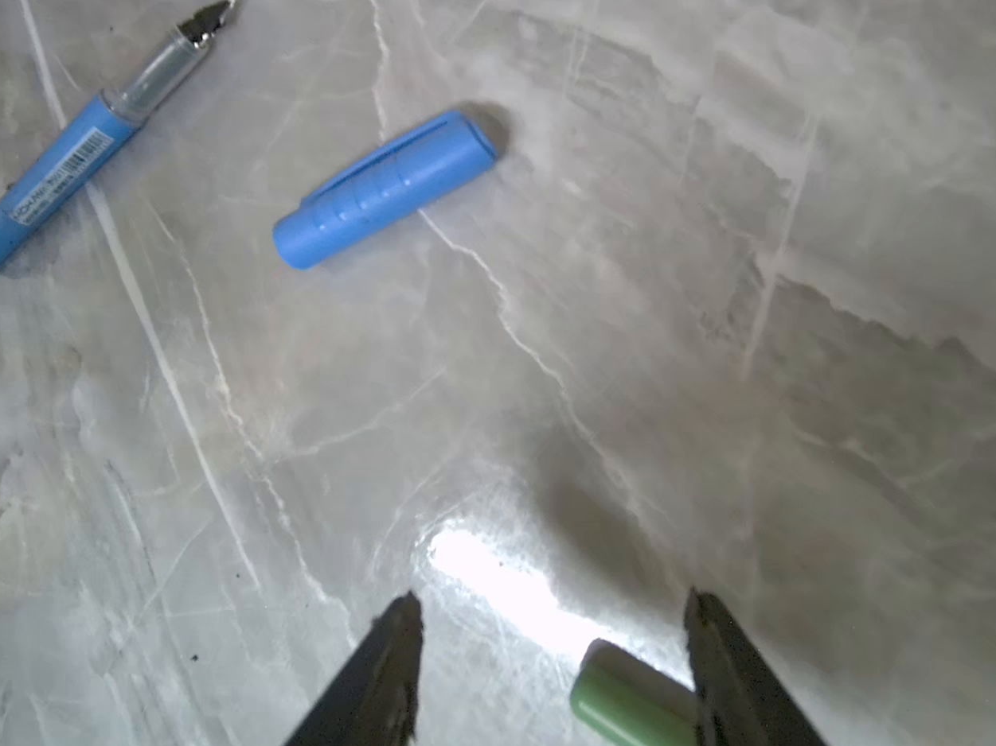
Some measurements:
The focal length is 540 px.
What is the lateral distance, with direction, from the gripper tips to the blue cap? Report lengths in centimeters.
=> About 2.7 cm to the left, I think.
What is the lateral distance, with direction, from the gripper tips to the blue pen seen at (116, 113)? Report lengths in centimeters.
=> About 11.8 cm to the left, I think.
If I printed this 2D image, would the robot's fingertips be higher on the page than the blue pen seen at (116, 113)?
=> No.
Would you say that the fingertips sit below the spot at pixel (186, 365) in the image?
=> Yes.
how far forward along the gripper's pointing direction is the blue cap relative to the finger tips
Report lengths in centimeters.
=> About 6.2 cm.
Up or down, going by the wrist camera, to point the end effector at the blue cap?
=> Looks like up.
